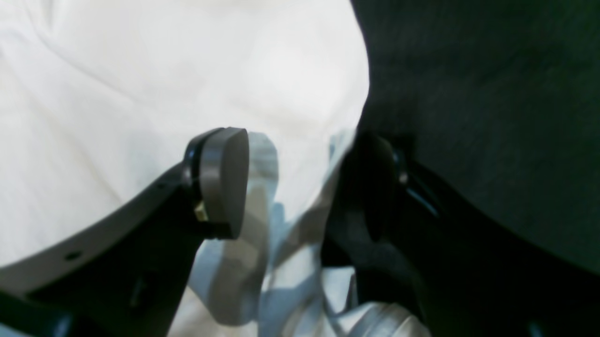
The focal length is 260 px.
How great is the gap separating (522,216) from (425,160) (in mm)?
55

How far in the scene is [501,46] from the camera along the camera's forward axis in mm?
111

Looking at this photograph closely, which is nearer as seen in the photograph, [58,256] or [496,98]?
[58,256]

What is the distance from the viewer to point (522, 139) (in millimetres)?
119

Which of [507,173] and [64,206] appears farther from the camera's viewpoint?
[64,206]

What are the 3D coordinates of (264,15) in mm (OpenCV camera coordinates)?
(-18, -74, 124)

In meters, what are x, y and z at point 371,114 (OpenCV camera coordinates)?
(0.035, -0.026, 0.126)

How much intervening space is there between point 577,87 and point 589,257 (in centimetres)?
8.5

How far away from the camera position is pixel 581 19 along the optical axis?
0.339 feet

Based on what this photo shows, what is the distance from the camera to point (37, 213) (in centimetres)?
17.8

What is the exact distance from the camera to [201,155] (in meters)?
0.083

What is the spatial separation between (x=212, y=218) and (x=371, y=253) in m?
0.088

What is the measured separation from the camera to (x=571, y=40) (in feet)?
0.348

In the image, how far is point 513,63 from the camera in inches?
4.40

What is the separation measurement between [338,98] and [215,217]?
0.079 m

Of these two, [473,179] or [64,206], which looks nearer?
[473,179]

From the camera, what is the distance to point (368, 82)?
123mm

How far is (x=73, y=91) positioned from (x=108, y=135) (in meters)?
0.032

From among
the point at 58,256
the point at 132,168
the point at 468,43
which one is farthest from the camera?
the point at 132,168

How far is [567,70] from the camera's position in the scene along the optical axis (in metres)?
0.109

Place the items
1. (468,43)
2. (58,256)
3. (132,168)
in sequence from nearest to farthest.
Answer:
(58,256), (468,43), (132,168)

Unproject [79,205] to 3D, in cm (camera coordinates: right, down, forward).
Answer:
(-14.8, 2.4, 17.0)

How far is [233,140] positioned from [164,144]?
7.5 cm
